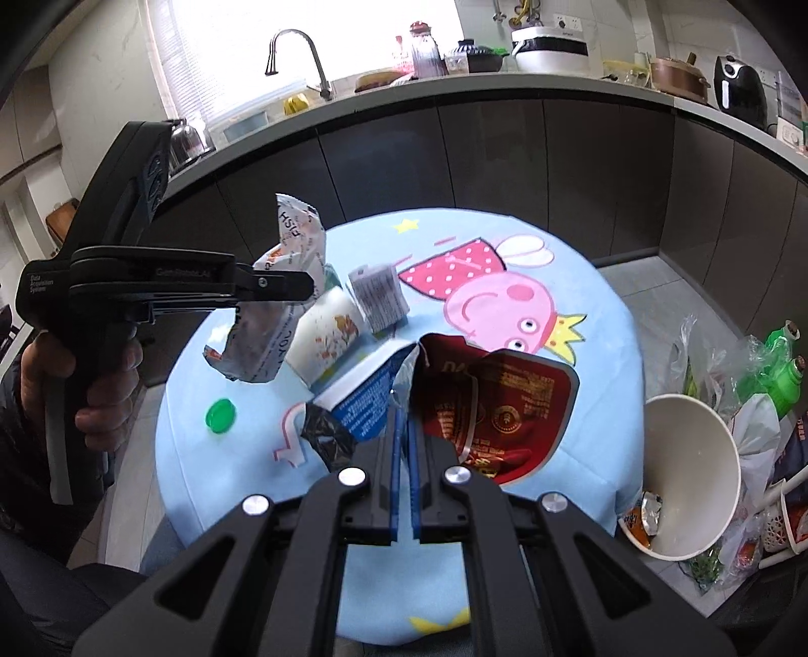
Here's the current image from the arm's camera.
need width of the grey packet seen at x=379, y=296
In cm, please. It measures about 4.5 cm.
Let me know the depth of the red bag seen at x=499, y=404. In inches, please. The camera is 5.3 in from the red bag seen at x=499, y=404.
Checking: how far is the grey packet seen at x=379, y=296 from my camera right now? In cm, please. I'd estimate 28.8 cm.
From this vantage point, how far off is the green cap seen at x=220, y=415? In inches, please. Close to 10.7 in.
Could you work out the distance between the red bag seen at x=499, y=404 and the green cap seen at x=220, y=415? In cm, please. Somewhere around 27.5 cm.
